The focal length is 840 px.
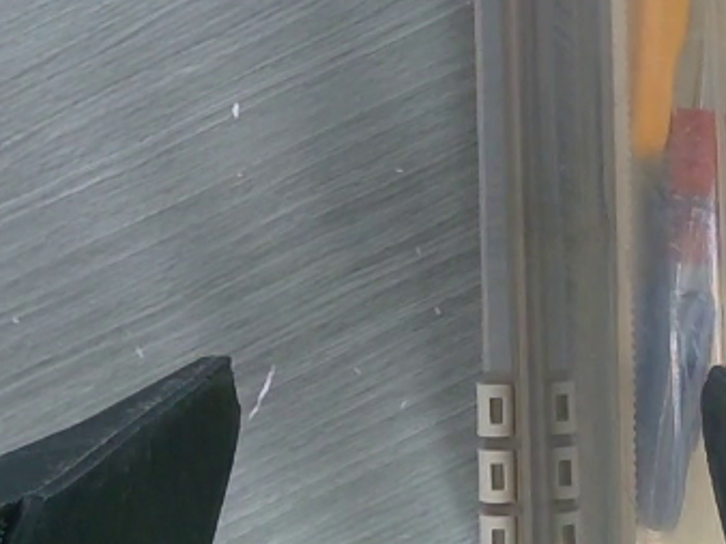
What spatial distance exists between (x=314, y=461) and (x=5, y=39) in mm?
228

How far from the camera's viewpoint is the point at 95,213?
1.259 feet

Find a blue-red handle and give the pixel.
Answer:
(681, 323)

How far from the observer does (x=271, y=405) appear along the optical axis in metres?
0.371

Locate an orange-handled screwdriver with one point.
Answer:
(662,1)

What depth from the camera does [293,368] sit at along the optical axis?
0.370m

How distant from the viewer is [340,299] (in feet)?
1.209

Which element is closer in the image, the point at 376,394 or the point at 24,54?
the point at 376,394

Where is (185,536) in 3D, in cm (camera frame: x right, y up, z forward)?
(-2.5, -3.9, 12.7)

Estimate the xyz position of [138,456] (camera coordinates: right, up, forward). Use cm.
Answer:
(-2.8, -2.3, 11.0)

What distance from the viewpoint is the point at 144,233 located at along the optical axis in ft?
1.249

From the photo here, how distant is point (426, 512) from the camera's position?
36.0cm

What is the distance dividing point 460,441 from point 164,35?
0.218 metres

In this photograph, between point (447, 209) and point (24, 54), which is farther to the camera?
point (24, 54)

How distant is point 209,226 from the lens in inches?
14.84

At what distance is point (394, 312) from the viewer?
365 mm

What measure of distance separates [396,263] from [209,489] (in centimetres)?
23.4

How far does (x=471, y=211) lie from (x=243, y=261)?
100 millimetres
